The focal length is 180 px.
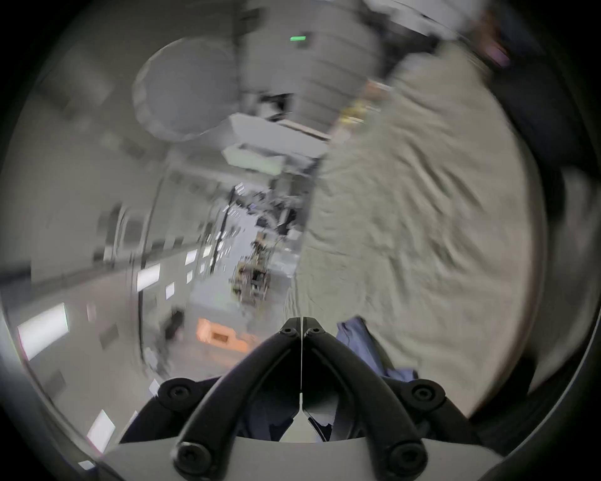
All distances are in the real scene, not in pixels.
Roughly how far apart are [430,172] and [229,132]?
7.721m

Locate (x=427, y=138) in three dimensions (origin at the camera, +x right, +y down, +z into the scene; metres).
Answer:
(0.299, -0.243, 0.304)

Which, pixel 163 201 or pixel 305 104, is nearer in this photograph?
pixel 305 104

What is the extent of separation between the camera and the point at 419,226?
31.8cm

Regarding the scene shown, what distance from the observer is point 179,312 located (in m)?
6.066

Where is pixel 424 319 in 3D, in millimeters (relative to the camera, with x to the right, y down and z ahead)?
(217, 137, 244)

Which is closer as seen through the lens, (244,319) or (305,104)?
(305,104)

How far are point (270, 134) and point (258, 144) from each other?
79.0cm

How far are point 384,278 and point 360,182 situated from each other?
37.9 centimetres

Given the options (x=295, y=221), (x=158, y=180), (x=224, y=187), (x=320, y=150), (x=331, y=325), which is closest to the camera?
(x=331, y=325)

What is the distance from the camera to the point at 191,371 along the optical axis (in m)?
5.389

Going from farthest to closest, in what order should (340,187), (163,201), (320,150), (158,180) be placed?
(163,201) → (158,180) → (320,150) → (340,187)

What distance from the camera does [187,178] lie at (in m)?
6.367

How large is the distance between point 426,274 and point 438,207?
5.10 inches

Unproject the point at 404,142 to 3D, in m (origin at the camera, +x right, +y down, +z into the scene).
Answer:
(0.285, -0.272, 0.390)

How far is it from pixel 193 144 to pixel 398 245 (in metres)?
7.794

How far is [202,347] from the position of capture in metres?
6.102

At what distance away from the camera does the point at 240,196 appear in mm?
7951

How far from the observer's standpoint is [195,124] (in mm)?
1024

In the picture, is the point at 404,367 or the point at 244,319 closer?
the point at 404,367

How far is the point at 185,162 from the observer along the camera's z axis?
4.248m

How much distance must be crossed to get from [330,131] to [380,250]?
1.105m

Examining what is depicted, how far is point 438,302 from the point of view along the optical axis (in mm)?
230
